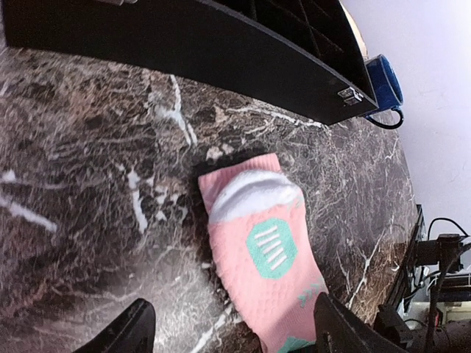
the pink sock seen at (268, 272) approach-axis distance ahead of gripper: 7.6 centimeters
the pink fabric seen at (268, 304) fingertip range: 10.5 centimeters
gripper lateral delta to the blue mug seen at (385, 82): 22.7 centimeters right
hand lateral shift for the pink sock seen at (268, 272): 2.8 centimeters right
